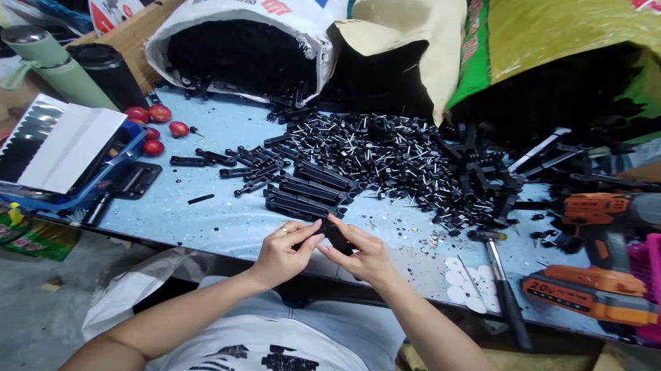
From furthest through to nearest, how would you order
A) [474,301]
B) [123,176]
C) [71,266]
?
1. [71,266]
2. [474,301]
3. [123,176]

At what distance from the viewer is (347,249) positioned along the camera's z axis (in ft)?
1.01

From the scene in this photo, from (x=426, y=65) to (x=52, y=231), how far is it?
54.46 inches

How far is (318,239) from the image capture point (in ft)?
0.94

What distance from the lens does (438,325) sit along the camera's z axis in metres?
0.29

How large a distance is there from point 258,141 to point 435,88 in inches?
16.72

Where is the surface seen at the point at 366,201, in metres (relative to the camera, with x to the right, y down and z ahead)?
(0.073, 0.047, 0.504)

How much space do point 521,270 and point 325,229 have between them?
455mm

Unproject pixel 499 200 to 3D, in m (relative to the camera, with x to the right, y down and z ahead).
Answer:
(0.370, 0.049, 0.576)

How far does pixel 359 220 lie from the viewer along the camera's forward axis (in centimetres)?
47.2

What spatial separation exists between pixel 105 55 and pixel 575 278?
3.123 feet

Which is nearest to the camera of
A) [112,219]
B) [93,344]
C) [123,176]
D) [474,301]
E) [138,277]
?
[93,344]

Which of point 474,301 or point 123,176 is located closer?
point 123,176

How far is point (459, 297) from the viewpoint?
16.70 inches

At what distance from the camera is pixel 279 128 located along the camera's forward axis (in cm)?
58.8

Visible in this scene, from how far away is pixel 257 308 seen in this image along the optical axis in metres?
0.35

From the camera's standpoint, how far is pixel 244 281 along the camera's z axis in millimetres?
256

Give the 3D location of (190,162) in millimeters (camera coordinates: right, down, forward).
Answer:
(-308, -68, 453)

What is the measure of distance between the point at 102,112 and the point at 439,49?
0.67m

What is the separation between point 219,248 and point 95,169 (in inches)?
11.41

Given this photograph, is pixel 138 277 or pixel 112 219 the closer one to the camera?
pixel 112 219

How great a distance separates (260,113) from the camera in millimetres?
606
